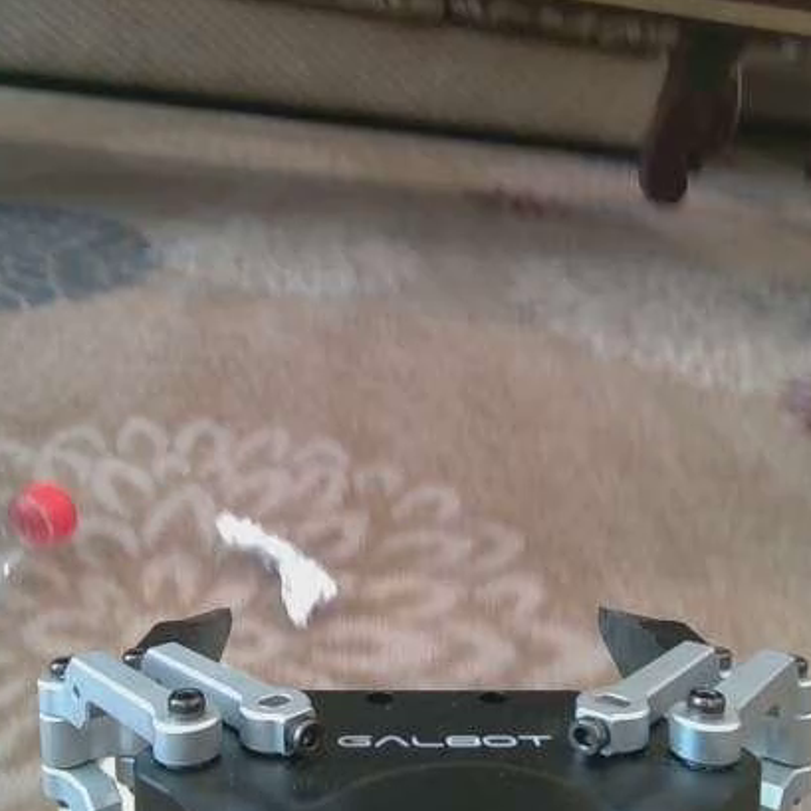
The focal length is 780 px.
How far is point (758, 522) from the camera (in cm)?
53.9
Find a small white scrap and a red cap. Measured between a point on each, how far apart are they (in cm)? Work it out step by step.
Small white scrap: pixel (306, 587), depth ≈ 41.7 cm
Red cap: pixel (42, 510), depth ≈ 39.2 cm
Difference in the image plane ≈ 13.8 cm
Depth difference = 41.7 − 39.2 = 2.5 cm
Total distance = √(difference in the image plane² + depth difference²) = √(13.8² + 2.5²) = 14.0 cm
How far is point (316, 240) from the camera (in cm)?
100.4
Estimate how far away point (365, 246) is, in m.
1.00
